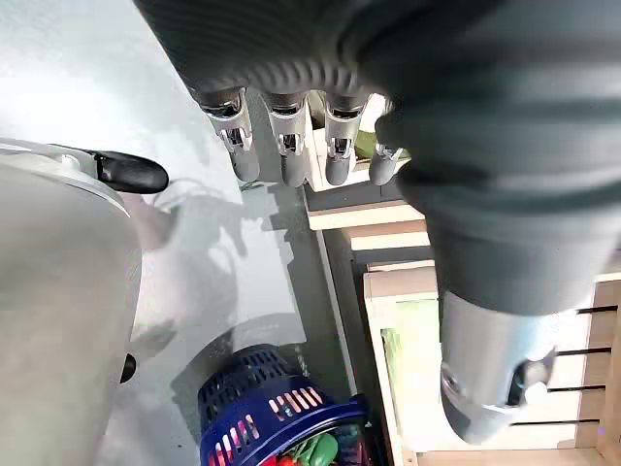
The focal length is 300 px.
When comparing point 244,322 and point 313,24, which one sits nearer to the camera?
point 313,24

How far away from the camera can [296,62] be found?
68 mm

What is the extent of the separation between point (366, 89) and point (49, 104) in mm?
659

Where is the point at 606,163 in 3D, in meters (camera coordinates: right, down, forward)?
(0.039, -0.012, 0.041)

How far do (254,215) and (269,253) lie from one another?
0.09 m

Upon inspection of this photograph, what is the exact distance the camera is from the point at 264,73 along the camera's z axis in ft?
0.24

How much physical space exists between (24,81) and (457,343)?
2.341ft

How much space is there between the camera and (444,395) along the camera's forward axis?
0.08 metres

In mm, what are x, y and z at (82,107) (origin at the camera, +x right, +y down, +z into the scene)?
(-394, -244, 509)

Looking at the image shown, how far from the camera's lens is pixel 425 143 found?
0.05 meters

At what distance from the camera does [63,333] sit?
0.405 feet

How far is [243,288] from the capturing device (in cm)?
65.9

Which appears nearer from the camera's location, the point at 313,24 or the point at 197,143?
the point at 313,24

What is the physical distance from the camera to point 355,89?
7.7cm

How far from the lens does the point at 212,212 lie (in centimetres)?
60.3

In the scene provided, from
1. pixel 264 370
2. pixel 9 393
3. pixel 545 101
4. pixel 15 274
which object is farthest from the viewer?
pixel 264 370

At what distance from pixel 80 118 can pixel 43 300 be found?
1.799 ft

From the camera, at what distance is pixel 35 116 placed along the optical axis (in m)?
0.49

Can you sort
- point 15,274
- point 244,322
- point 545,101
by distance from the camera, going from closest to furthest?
point 545,101
point 15,274
point 244,322

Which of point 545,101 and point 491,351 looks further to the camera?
point 491,351

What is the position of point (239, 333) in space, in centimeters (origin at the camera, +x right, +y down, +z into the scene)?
(-17.6, 18.3, 68.5)
